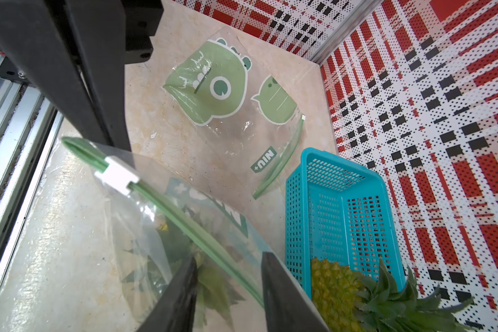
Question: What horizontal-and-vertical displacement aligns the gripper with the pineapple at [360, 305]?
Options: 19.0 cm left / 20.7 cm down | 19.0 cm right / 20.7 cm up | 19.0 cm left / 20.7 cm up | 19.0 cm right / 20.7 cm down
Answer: 19.0 cm right / 20.7 cm down

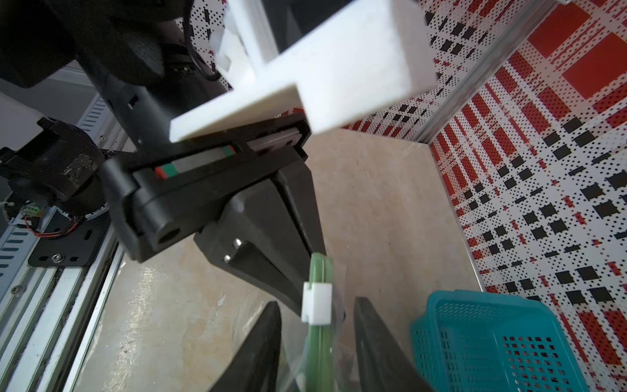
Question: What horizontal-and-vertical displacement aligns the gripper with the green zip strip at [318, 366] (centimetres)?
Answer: 0.1 cm right / 0.7 cm down

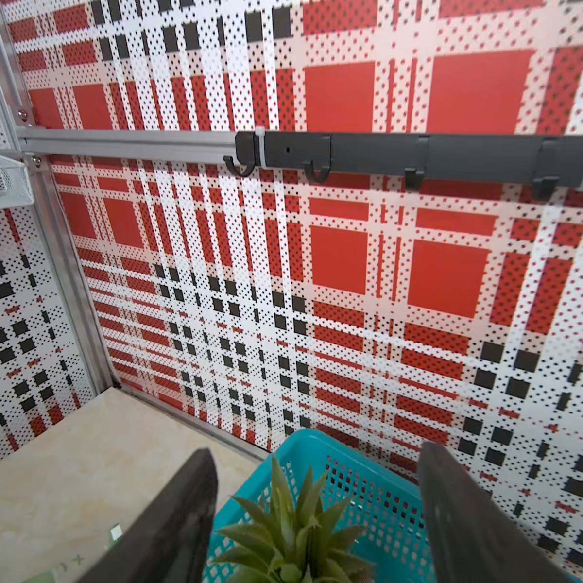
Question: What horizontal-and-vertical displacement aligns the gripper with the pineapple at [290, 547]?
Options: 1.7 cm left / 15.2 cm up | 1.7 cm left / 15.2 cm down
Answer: 1.7 cm left / 15.2 cm down

